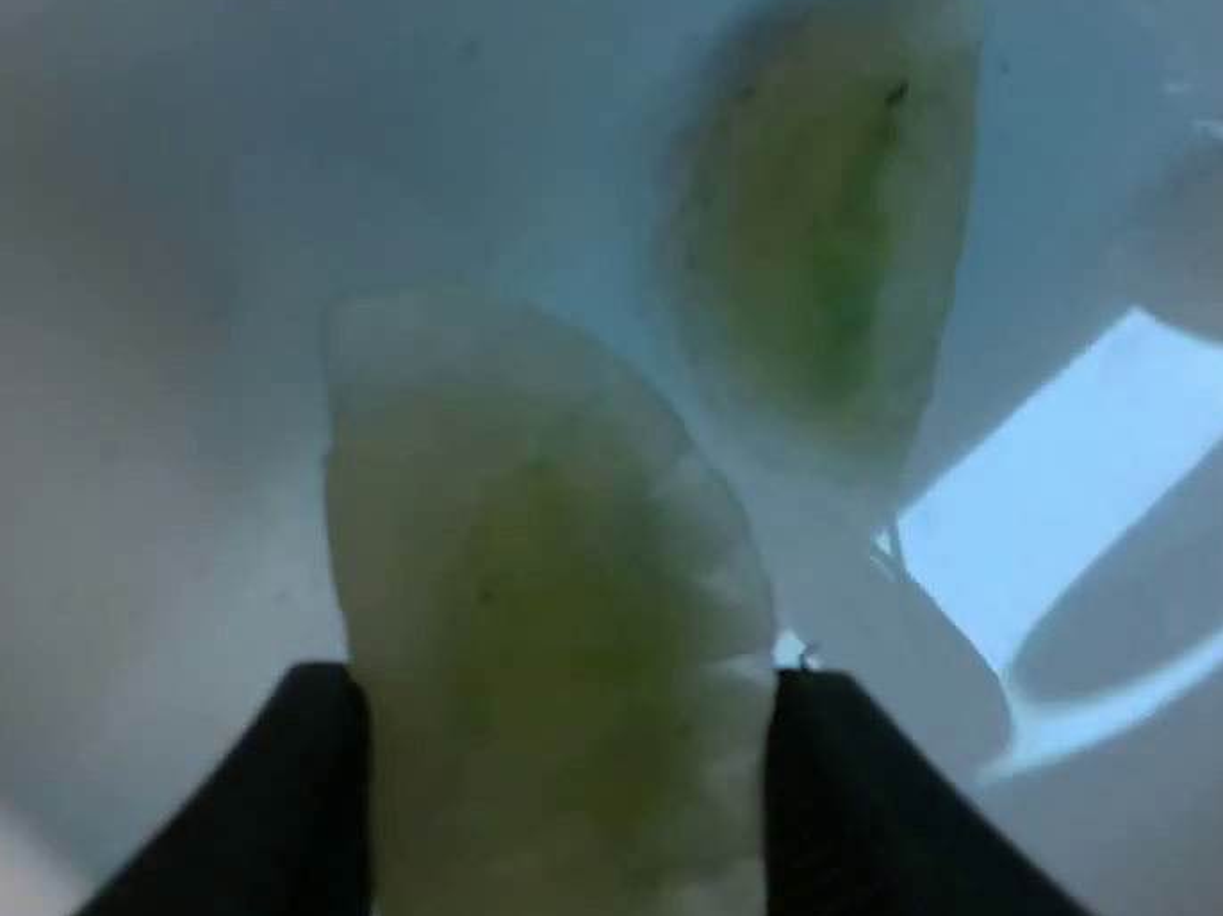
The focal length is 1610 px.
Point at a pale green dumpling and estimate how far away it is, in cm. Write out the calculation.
Position in the image: (824, 205)
Edges: (683, 199), (962, 241)
Span in the image = √((962 − 683)² + (241 − 199)²) = 282 px
True span ≈ 2.8 cm
Distance = focal length × true span / span in the image = 1610 × 2.8 / 282 = 16.0 cm
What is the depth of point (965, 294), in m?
0.166
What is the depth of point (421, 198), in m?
0.146
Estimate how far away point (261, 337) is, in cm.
14.4
